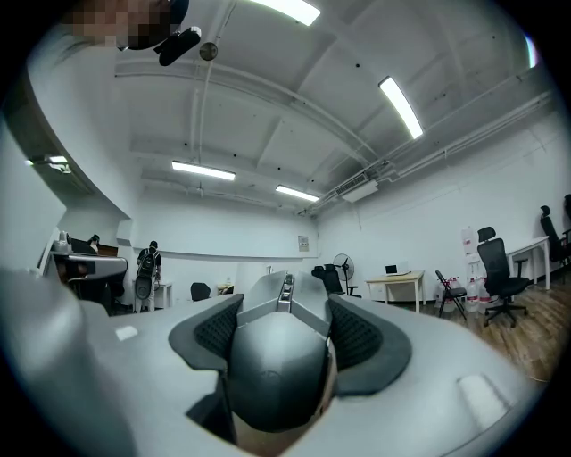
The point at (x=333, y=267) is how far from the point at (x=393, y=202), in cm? ~247.0 centimeters
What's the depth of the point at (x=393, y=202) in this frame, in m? ~3.110 meters
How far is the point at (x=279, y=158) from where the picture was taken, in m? ~3.118 meters
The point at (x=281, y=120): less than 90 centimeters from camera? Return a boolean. False
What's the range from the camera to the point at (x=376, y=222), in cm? ~352.9 centimeters
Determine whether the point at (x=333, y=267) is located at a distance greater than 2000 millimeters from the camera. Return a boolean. True
